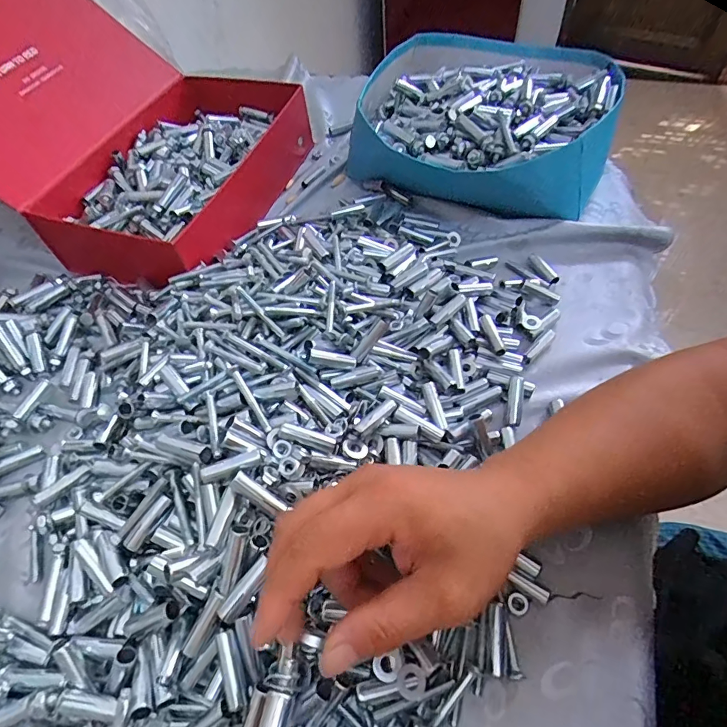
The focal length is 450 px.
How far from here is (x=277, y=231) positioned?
497mm

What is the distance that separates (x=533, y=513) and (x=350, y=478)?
0.315 ft

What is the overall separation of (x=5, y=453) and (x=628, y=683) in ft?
1.569

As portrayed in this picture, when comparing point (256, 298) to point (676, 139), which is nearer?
point (256, 298)

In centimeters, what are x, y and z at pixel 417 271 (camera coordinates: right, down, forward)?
(5.1, -8.7, 42.3)

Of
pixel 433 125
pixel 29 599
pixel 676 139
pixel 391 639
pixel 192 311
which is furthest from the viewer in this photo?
pixel 676 139

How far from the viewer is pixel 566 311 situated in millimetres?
419

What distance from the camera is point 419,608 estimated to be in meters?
0.197

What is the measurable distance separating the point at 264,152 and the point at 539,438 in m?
0.413

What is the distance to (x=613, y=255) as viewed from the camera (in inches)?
18.18

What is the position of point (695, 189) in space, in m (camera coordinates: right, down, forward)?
(1.184, -0.619, 1.600)

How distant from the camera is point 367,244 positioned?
440 mm

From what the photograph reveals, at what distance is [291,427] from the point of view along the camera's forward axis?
31.1cm

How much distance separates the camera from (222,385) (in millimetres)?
331

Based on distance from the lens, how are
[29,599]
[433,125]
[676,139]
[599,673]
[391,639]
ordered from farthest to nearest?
[676,139]
[433,125]
[29,599]
[599,673]
[391,639]

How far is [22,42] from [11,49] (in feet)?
0.053

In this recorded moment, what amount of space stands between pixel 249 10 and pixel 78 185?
2.743 ft

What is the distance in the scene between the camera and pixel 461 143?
0.451 m

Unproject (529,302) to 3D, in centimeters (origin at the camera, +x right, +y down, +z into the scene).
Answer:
(16.0, -5.9, 43.1)

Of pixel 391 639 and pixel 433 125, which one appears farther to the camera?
pixel 433 125

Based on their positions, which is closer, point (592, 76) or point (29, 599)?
point (29, 599)

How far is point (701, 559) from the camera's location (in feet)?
1.409

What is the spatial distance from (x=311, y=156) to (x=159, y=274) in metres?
0.275
